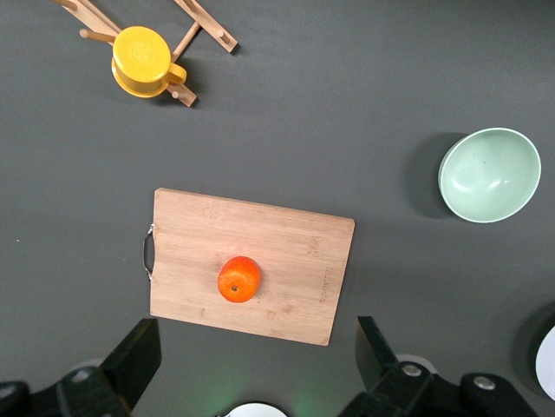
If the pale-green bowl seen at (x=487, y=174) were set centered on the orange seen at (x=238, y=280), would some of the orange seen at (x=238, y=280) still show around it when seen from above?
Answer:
no
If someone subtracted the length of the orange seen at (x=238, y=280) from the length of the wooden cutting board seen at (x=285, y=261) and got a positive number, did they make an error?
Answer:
no
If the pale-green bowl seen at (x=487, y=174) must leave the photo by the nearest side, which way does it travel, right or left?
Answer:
right
